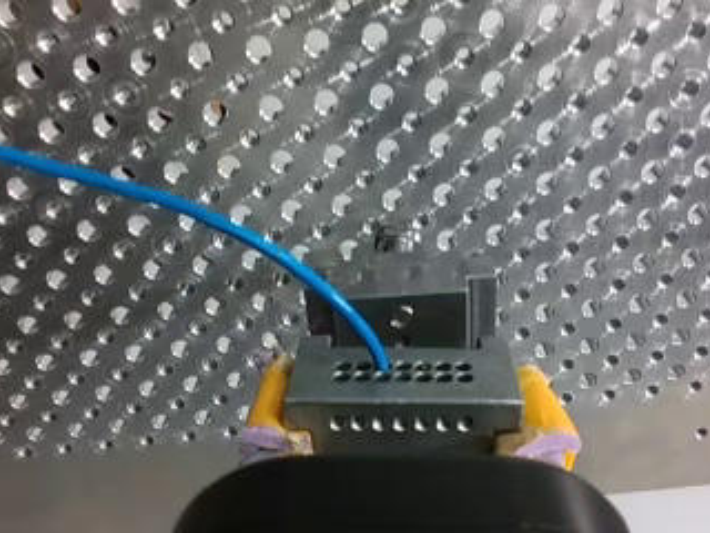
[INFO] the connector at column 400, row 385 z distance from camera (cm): 13.4
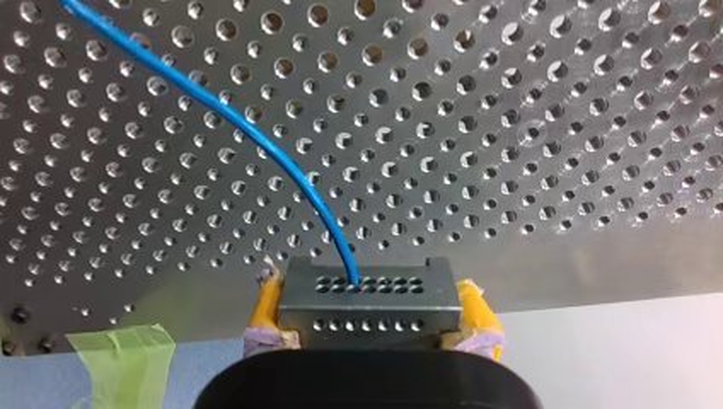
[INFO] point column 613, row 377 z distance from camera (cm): 47.7
